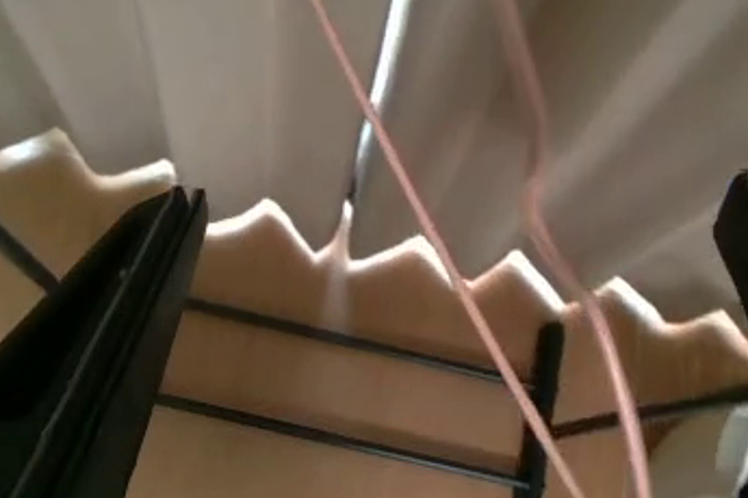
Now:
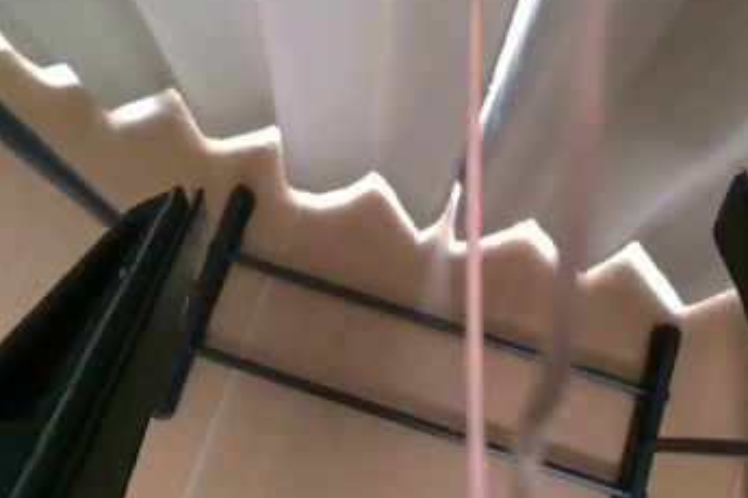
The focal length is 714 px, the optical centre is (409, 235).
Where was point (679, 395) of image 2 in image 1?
[567, 386]
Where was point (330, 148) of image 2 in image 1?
[225, 171]
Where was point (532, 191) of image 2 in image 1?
[417, 208]
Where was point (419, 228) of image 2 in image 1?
[314, 249]
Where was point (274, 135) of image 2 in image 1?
[165, 167]
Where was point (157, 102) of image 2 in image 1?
[41, 142]
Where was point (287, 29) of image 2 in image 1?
[175, 55]
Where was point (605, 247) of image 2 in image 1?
[488, 256]
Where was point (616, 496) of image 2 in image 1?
[517, 488]
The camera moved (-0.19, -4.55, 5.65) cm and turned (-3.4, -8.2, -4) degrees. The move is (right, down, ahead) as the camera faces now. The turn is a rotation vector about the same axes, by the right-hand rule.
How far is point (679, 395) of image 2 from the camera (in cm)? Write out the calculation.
Same point in image 1: (567, 386)
Lens distortion: small
With the camera's turn undone = (567, 386) rotated by (3.4, 8.2, 4) degrees = (666, 362)
Shift in y = 362 - 395 = -33 px
Pixels from centre = 362 - 235 = 127 px
Depth = (focal length * move down - pixels from centre * move ahead) / shift = (714 * (-4.55) - 127 * 5.65) / (-33) = (-3248.7 - 717.55) / (-33) = -3966.25 / (-33) = 120.2 cm
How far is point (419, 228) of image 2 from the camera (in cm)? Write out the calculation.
Same point in image 1: (314, 249)
Lens distortion: small
With the camera's turn undone = (314, 249) rotated by (3.4, 8.2, 4) degrees = (417, 204)
Shift in y = 204 - 228 = -24 px
Pixels from centre = 204 - 235 = -31 px
Depth = (focal length * move down - pixels from centre * move ahead) / shift = (714 * (-4.55) - (-31) * 5.65) / (-24) = (-3248.7 - (-175.15)) / (-24) = -3073.55 / (-24) = 128.1 cm
